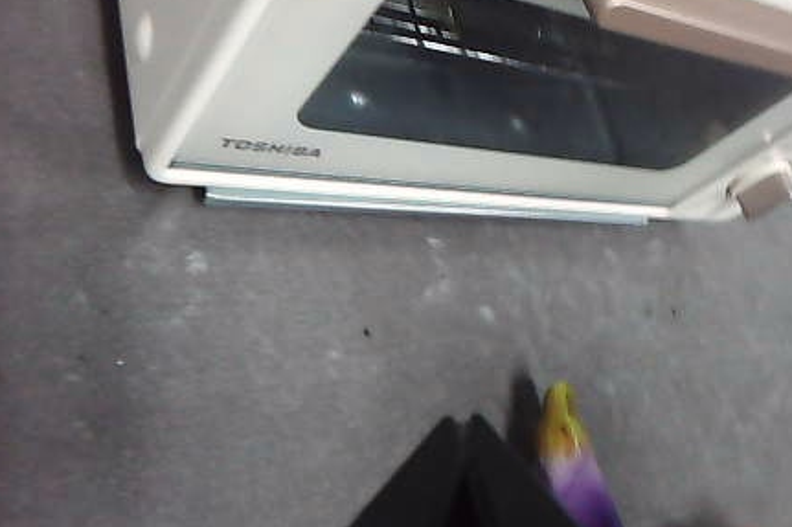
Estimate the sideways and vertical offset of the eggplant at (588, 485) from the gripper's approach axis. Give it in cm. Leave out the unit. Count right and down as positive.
[5.2, 15.2]
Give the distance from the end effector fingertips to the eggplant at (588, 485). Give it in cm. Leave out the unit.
25.0
